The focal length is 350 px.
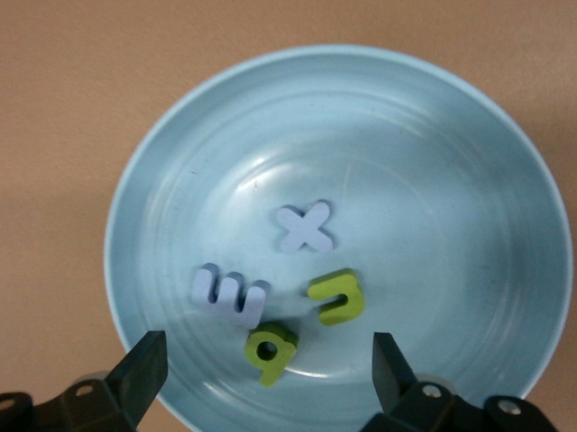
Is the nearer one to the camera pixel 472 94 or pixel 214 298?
pixel 472 94

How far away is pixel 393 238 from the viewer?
0.166 metres

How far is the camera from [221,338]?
0.186 metres

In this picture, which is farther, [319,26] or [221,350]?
[221,350]

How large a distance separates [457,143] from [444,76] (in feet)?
0.106

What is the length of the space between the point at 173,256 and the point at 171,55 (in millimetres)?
97

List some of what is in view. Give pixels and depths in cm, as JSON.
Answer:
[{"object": "pale blue letter", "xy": [230, 298], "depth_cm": 17.2}]

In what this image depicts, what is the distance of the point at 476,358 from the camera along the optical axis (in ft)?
0.544

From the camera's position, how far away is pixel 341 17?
152 millimetres

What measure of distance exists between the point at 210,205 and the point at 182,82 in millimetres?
60

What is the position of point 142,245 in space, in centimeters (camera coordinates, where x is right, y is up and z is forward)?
(-7.2, -1.2, 16.8)

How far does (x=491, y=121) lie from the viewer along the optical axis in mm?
131

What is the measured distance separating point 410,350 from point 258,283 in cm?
8.5

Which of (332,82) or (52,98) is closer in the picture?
(332,82)

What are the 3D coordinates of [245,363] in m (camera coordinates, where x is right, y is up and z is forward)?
(-0.025, -0.077, 0.188)

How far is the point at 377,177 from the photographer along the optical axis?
16.1 centimetres

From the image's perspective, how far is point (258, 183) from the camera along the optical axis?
16.7 cm

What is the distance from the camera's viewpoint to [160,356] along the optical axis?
0.145 metres
